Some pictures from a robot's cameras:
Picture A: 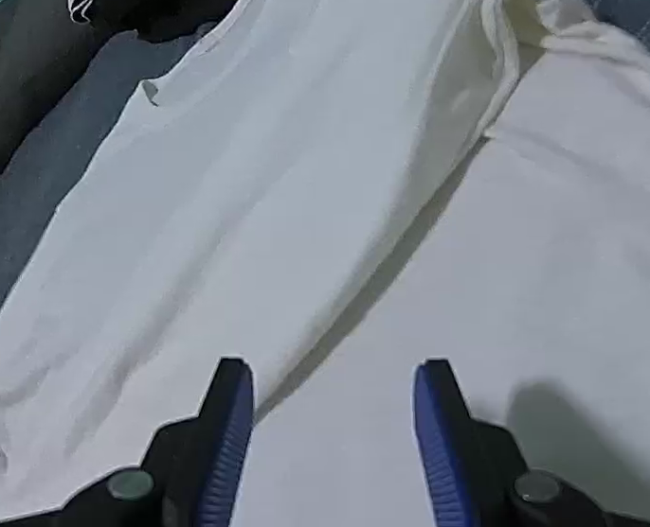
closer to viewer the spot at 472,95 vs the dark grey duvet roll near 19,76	The spot at 472,95.
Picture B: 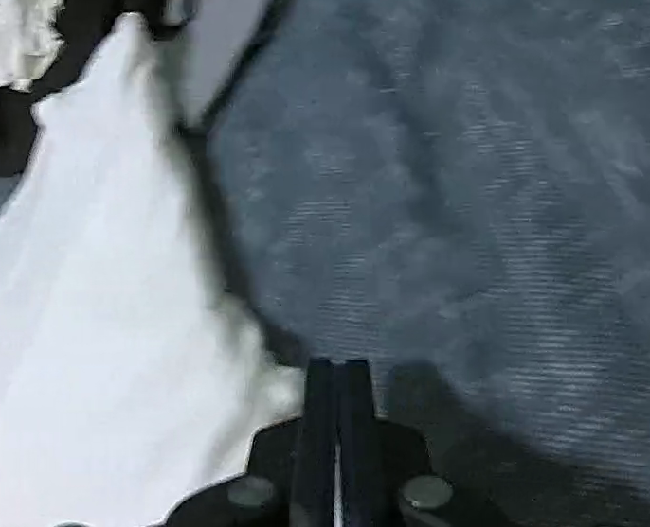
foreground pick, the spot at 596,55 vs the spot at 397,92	The spot at 596,55.
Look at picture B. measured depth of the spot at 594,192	4 inches.
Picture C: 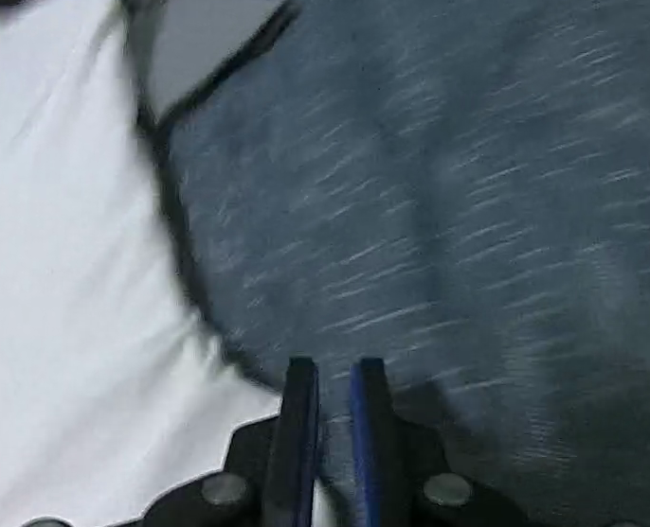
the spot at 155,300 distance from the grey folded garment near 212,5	6 inches.
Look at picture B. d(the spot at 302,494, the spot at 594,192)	3 inches.
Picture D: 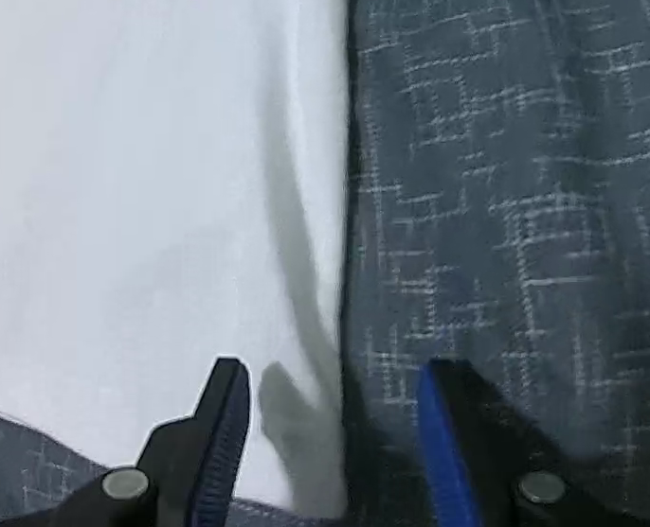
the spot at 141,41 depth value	7 inches.
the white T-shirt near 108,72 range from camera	8 inches.
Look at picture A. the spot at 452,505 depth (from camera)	3 inches.
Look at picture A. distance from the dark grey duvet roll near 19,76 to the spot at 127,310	31 inches.
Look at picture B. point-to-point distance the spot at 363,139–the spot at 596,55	3 inches.
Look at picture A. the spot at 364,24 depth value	10 inches.
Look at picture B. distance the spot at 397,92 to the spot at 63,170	9 inches.
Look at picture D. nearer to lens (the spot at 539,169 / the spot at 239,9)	The spot at 539,169.
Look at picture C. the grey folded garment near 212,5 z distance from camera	9 inches.
